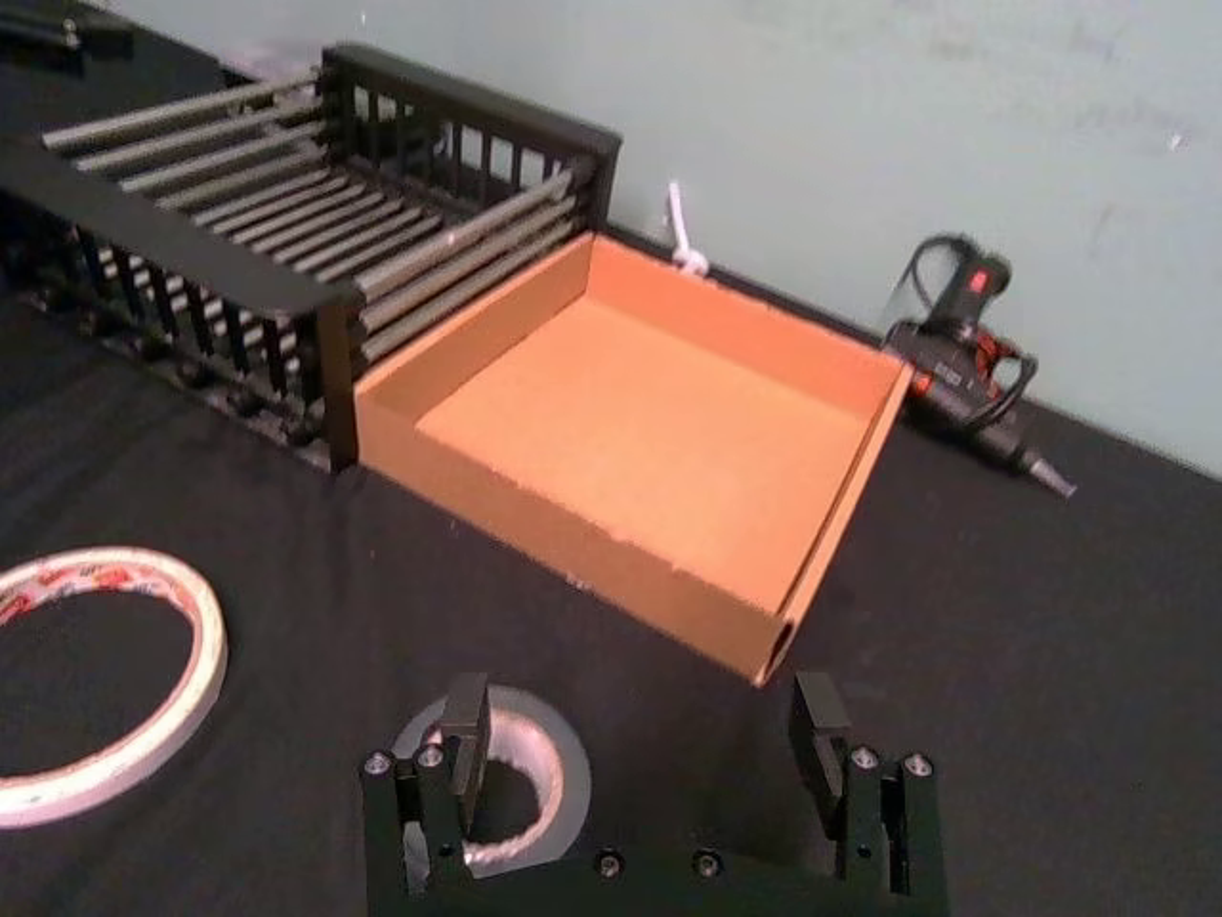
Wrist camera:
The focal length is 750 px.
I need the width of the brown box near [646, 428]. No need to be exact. 20 cm
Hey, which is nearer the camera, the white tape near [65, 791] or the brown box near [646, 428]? The white tape
